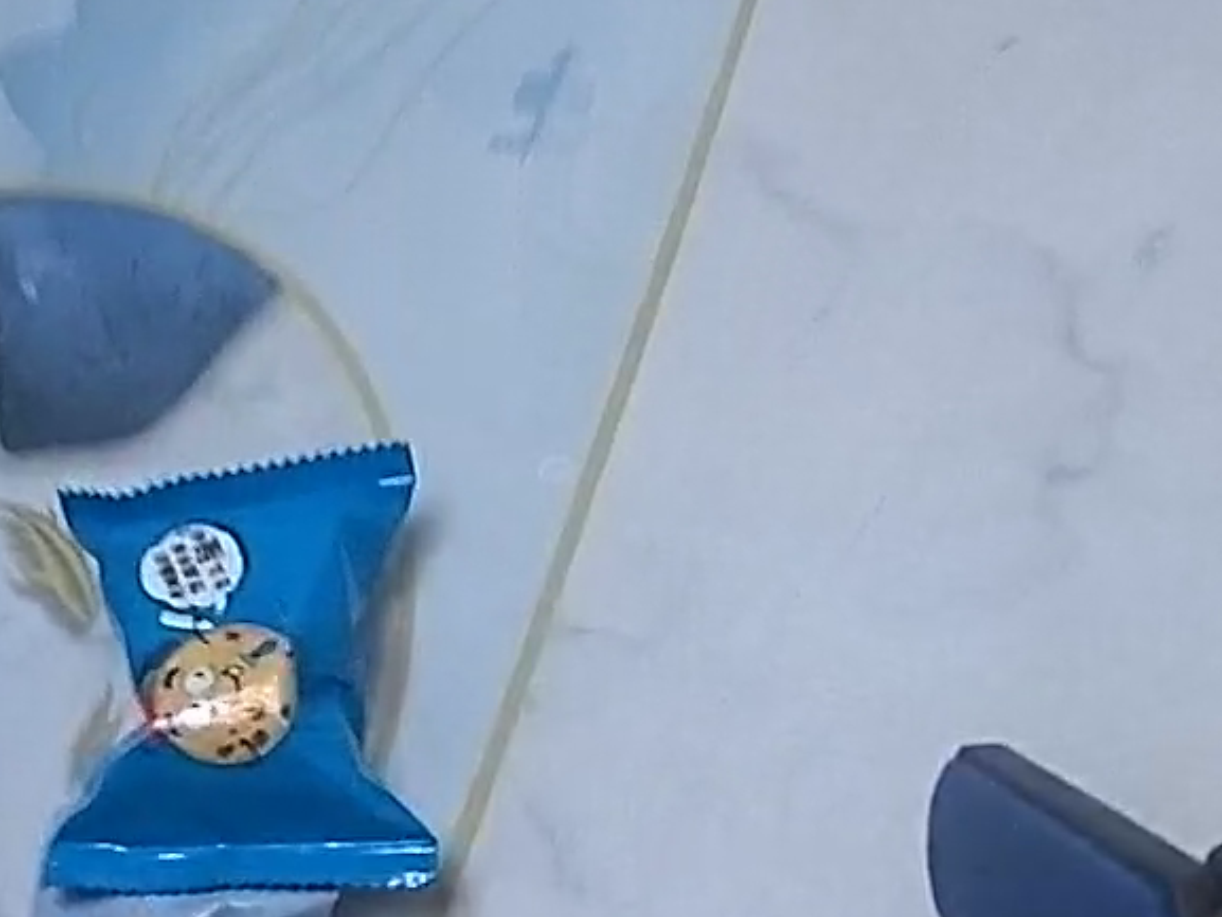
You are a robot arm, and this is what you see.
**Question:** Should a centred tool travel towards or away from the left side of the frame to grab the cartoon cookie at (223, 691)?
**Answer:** towards

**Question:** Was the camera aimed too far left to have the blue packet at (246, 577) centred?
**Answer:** no

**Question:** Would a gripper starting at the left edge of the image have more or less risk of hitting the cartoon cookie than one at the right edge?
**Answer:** more

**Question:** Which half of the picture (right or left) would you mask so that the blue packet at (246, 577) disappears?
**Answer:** left

